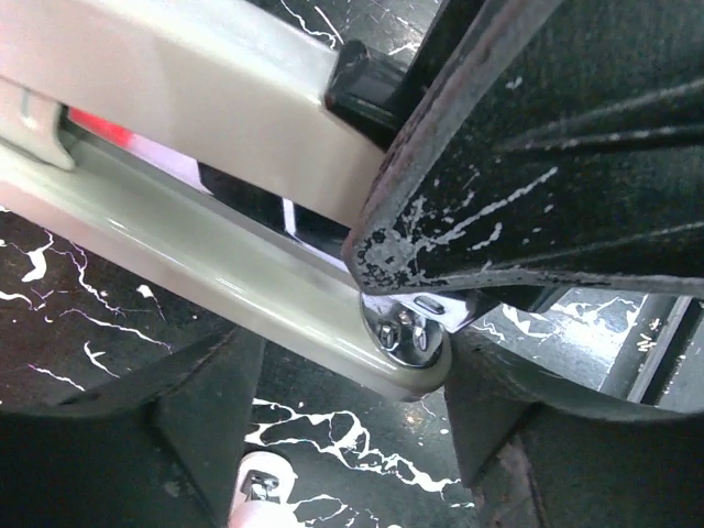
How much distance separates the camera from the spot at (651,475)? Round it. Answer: Depth: 5 centimetres.
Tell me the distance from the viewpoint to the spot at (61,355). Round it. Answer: About 20 centimetres.
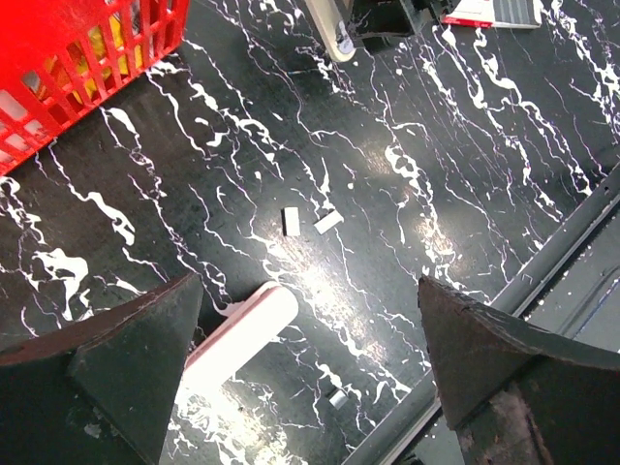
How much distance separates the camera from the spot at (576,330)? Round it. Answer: Depth: 44 centimetres.
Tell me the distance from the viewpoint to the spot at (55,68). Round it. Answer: About 23 centimetres.
